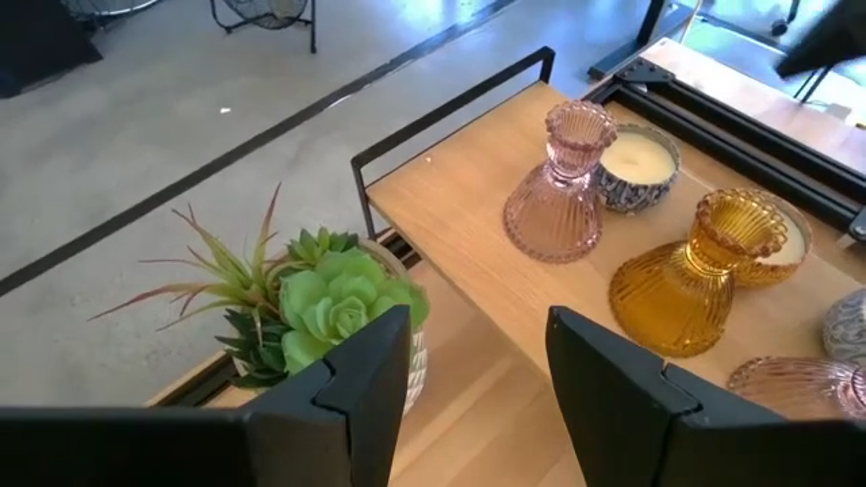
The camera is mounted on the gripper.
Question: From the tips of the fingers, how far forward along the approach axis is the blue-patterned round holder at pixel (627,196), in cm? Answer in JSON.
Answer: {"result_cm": 19.7}

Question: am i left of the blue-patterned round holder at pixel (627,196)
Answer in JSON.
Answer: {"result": true}

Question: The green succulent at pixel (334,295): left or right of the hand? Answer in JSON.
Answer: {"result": "left"}

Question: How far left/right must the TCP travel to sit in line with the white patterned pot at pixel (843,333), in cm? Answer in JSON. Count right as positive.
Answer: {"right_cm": 21.6}

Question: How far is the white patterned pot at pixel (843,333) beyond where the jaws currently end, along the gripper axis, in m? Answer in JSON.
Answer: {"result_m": 0.115}

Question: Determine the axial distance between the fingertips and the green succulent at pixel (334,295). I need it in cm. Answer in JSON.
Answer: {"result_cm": 15.3}

